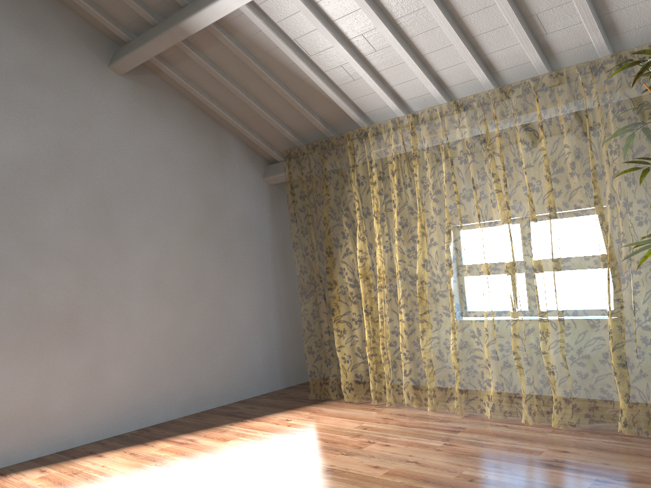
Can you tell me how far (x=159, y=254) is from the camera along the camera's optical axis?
529 centimetres

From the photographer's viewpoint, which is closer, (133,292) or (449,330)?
(133,292)

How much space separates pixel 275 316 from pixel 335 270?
60.1ft

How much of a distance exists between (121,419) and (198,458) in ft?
4.01

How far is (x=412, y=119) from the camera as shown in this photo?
45.4ft

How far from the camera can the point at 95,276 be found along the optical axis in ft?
15.8

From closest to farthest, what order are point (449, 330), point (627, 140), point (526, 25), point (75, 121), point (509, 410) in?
point (627, 140), point (526, 25), point (75, 121), point (509, 410), point (449, 330)

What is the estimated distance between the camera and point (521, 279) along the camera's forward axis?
12212 mm

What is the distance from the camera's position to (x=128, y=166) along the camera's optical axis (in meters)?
5.15

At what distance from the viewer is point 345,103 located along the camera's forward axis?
5122 mm

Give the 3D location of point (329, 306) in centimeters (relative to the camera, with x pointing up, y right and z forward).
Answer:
(-181, 12, 1629)

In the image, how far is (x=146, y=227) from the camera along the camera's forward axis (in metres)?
5.22

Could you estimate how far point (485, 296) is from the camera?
495 inches

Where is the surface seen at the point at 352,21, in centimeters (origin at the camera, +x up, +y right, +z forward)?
(170, 21, 429)

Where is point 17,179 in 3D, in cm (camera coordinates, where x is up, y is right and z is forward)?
(50, -241, 441)

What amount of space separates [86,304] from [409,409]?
9.52 feet

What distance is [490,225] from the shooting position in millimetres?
12935

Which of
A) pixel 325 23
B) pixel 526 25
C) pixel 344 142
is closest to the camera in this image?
pixel 526 25

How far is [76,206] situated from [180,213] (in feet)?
3.35

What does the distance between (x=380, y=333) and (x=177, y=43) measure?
689 inches

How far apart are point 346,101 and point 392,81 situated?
1.69 ft

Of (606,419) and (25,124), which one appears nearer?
(25,124)
